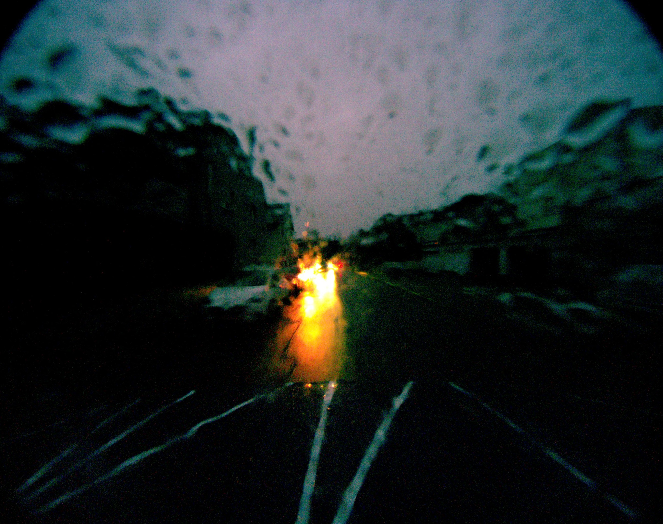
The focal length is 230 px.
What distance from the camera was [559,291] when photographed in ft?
36.5

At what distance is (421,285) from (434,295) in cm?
375

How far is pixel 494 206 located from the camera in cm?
2731

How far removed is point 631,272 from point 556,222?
791 inches

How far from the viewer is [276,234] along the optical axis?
25.7 metres

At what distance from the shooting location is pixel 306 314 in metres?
7.63

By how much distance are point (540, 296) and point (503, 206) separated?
74.2ft

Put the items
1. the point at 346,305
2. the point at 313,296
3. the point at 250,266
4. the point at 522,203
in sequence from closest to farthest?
the point at 346,305 < the point at 313,296 < the point at 250,266 < the point at 522,203

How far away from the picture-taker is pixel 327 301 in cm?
984

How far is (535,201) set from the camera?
68.0 feet

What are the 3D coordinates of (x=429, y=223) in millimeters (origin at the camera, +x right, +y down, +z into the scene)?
(13550, -5770, 32550)

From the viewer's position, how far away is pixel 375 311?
793cm

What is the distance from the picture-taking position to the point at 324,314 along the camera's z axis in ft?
24.2

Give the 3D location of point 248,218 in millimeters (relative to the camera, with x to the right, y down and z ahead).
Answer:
(-5994, -3250, 16479)

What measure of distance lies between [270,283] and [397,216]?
148ft

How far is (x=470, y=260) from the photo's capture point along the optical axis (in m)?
17.1

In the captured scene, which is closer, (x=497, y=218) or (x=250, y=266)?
(x=250, y=266)

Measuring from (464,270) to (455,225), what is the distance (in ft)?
41.7

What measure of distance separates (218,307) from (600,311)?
24.6 ft

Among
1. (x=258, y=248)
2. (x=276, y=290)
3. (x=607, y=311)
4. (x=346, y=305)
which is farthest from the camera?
(x=258, y=248)

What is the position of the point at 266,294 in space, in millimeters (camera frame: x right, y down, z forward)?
(-1790, 797, 6275)

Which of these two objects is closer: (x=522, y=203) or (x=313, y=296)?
(x=313, y=296)
